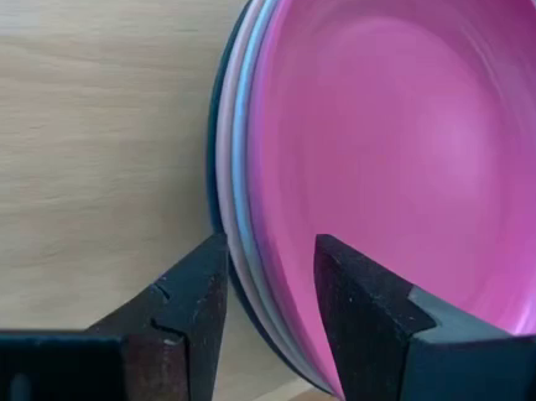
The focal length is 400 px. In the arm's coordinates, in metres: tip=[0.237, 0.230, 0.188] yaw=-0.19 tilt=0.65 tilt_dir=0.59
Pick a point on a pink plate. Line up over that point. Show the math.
Pink plate: pixel (417, 152)
Spot straight below the gripper: (268, 251)
Error right in the picture ~ 0.099 m
Error up in the picture ~ 0.040 m
Picture right, in the arm's axes = (cos(yaw), sin(yaw)) = (cos(-0.19), sin(-0.19)) = (0.982, -0.189)
Picture up, in the arm's axes = (-sin(yaw), cos(yaw)) = (0.189, 0.982)
Move = error right * picture right + error up * picture up = 0.099 * (0.982, -0.189) + 0.040 * (0.189, 0.982) = (0.105, 0.021) m
New position = tip + move = (0.237, 0.230) + (0.105, 0.021) = (0.342, 0.251) m
Length of the move = sqrt(0.105**2 + 0.021**2) = 0.107 m
Lined up to begin with (within 0.02 m)? 0.107 >= 0.02, so no
